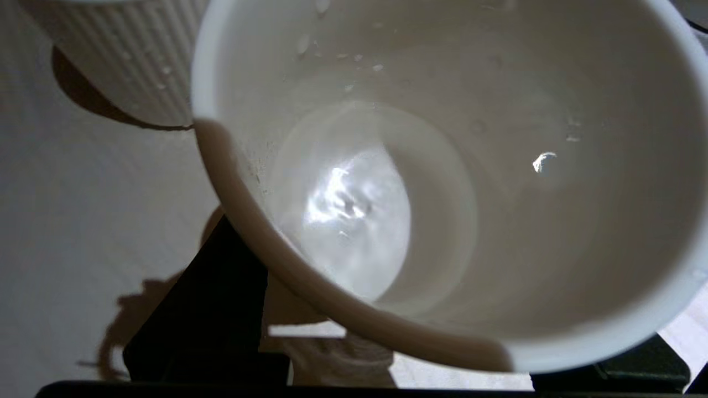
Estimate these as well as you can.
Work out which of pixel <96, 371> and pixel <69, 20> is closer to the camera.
Pixel <69, 20>.
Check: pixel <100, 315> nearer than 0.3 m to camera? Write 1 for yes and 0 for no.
1
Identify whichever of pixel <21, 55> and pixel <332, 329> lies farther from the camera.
Pixel <21, 55>.
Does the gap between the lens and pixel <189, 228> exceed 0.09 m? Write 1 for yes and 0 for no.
1
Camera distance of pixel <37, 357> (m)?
0.17 m.
